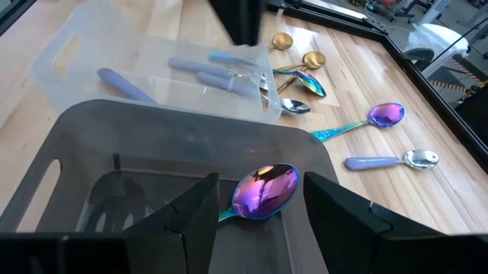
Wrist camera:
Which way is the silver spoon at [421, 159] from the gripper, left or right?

right

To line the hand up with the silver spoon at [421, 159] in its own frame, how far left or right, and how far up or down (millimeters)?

right 250 mm, down 98 mm

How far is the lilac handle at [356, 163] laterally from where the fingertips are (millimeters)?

right 139 mm

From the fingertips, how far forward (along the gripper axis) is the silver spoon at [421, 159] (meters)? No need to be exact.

0.23 m

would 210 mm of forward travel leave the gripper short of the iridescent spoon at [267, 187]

nope

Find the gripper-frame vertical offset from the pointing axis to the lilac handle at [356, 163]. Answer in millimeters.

down 87 mm

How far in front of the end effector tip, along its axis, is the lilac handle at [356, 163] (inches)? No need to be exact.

8 in

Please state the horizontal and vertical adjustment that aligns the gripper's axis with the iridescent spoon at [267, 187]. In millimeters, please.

right 11 mm, down 56 mm

